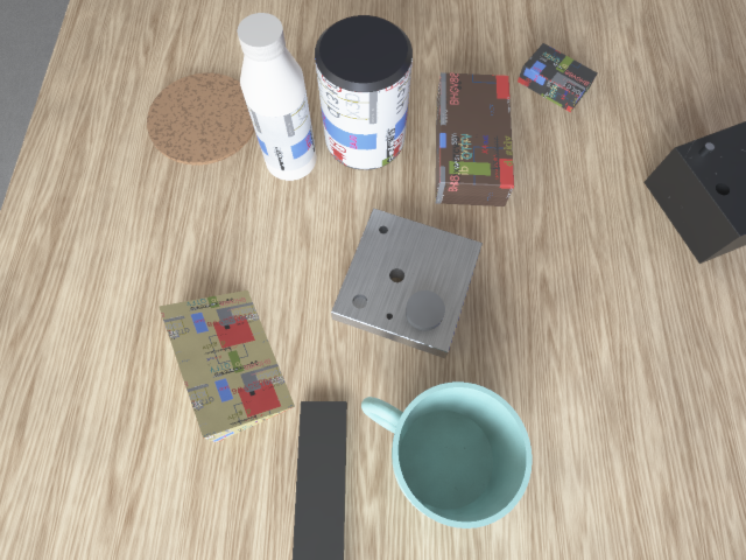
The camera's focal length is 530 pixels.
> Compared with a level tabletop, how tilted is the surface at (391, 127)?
90°.
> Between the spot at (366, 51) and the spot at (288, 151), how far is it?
0.101 m.
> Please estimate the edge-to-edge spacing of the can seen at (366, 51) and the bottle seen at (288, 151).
0.011 m.
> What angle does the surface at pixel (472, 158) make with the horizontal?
0°.
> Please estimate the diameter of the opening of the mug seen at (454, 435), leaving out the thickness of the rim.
0.078 m.
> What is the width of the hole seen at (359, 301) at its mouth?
0.012 m.
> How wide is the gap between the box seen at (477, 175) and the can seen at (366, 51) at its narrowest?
0.029 m.
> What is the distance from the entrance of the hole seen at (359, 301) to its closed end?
0.006 m.
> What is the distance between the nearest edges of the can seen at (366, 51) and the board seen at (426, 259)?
0.048 m.
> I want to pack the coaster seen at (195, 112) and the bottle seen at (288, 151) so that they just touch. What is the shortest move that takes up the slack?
0.022 m.
